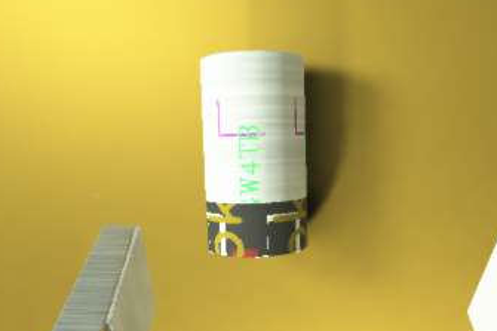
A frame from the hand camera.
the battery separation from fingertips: 53 millimetres.
